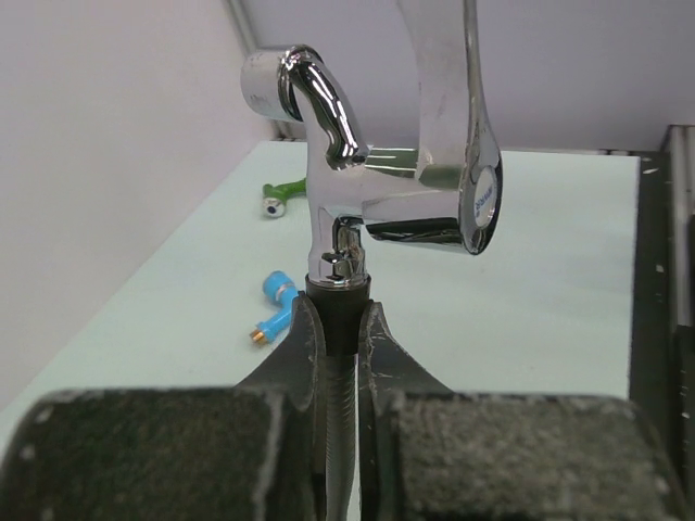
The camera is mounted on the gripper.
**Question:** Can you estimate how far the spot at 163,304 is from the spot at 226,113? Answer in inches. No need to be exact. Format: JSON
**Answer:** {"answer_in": 16}

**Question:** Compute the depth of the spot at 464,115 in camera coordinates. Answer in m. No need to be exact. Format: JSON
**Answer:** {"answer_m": 0.11}

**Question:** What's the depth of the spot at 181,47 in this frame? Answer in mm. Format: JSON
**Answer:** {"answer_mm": 710}

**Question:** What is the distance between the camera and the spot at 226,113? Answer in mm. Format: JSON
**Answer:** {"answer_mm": 819}

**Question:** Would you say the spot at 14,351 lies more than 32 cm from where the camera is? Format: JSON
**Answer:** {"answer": true}

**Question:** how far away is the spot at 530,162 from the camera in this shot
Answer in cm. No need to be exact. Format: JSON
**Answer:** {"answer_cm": 66}

